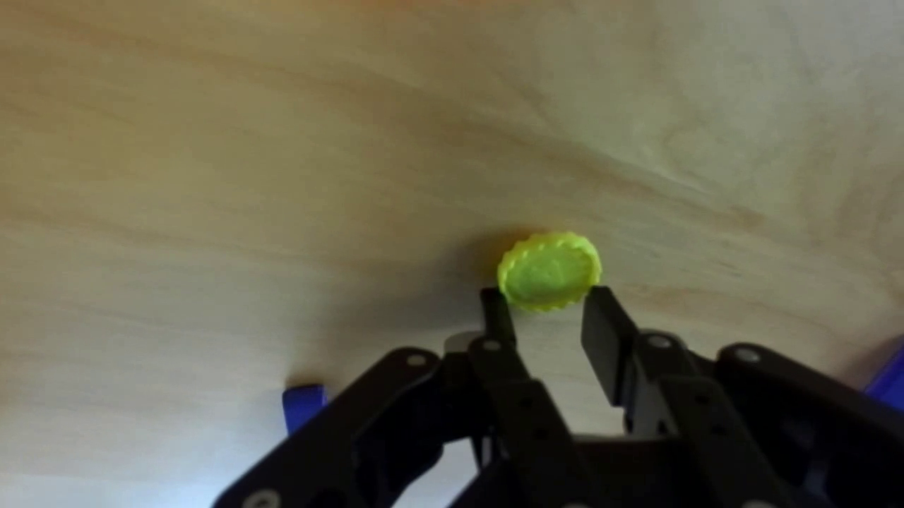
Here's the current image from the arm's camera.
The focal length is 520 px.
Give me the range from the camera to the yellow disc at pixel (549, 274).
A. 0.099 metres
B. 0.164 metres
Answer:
B.
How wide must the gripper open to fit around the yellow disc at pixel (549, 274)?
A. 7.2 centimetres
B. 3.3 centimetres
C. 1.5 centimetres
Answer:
B.
